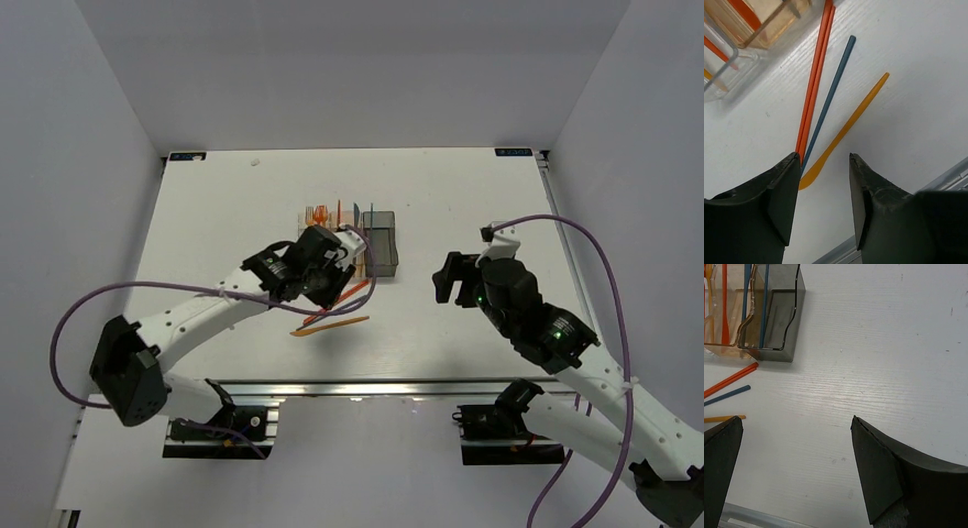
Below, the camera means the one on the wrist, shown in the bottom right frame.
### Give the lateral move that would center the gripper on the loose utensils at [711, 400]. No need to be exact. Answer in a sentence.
The side offset from the fingertips to the loose utensils at [711, 400] works out to 17 cm left.

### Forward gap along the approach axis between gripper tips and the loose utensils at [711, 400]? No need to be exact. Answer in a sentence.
Depth-wise, along the approach, the loose utensils at [711, 400] lie in front of the fingers by 17 cm.

